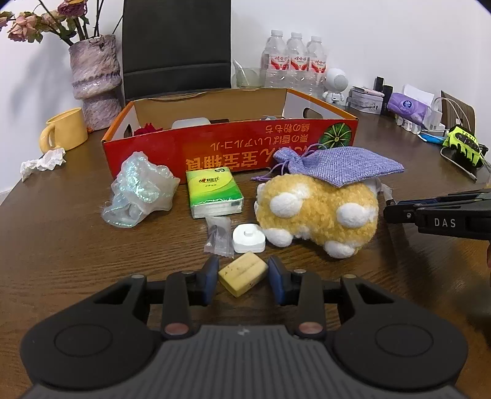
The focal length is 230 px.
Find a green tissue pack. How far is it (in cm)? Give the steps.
Position in the image: (213, 192)
Edges: (189, 196), (240, 190)
Span in the image = √((240 − 189)² + (196 − 190)²) = 51 px
Actual span ≈ 5.1 cm
Distance from the camera = focal length × actual span / span in the image = 230 × 5.1 / 51 = 23.0 cm
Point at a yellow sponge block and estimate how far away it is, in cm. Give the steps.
Position in the image: (242, 273)
Edges: (224, 287), (263, 260)
Span in the image = √((263 − 224)² + (287 − 260)²) = 47 px
Actual span ≈ 3.4 cm
Distance from the camera = focal length × actual span / span in the image = 230 × 3.4 / 47 = 16.6 cm
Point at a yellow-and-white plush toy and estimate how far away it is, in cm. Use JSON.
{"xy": [319, 212], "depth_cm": 16.4}
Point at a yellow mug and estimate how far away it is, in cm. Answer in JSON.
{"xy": [66, 129], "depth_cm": 35.9}
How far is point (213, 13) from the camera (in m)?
0.38
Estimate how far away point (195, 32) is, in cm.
40.2
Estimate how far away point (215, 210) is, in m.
0.22
